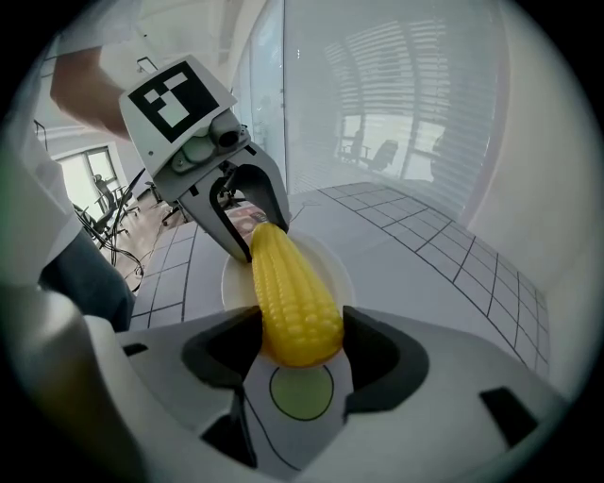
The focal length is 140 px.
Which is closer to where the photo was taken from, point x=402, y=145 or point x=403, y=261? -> point x=403, y=261
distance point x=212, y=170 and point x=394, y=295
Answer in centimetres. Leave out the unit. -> 21.9
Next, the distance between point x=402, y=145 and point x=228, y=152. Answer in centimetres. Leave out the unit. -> 44.6
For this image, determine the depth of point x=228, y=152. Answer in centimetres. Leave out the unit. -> 11.4
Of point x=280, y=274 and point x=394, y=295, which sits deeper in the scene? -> point x=394, y=295
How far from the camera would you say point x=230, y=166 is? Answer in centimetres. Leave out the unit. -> 12.6
